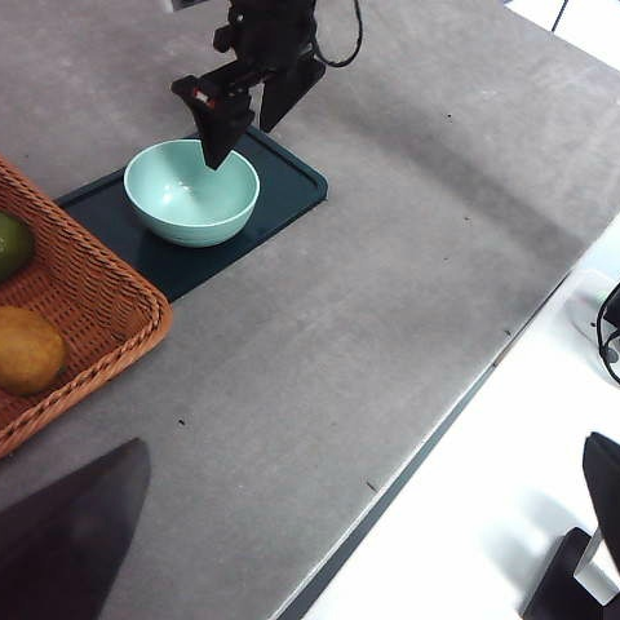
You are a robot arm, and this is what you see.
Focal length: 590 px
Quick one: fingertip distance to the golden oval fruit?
38.8 centimetres
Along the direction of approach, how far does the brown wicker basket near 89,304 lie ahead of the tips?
36.0 centimetres
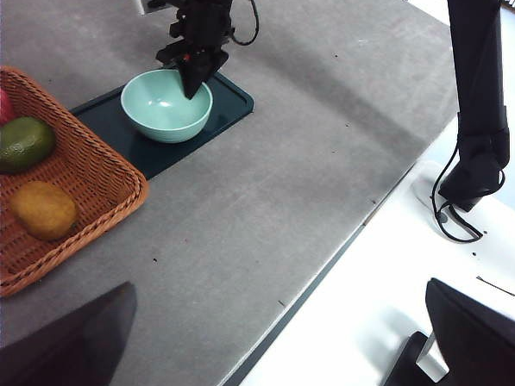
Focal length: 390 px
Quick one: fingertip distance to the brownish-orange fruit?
38.7 centimetres
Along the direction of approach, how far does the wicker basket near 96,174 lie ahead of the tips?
35.7 centimetres
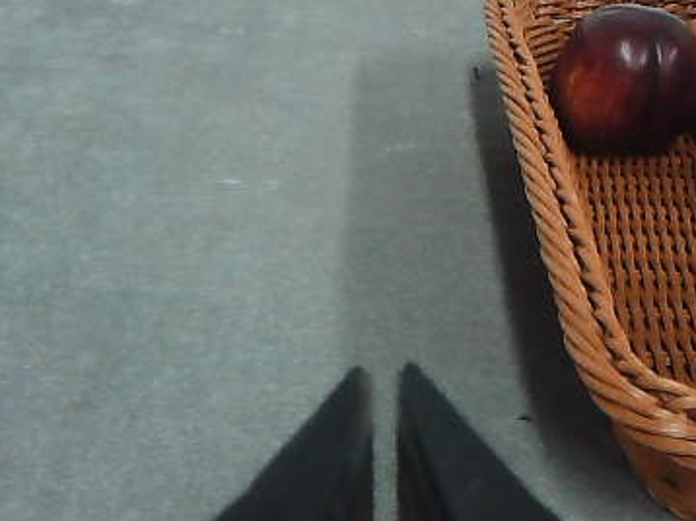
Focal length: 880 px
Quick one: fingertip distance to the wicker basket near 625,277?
21.7 centimetres
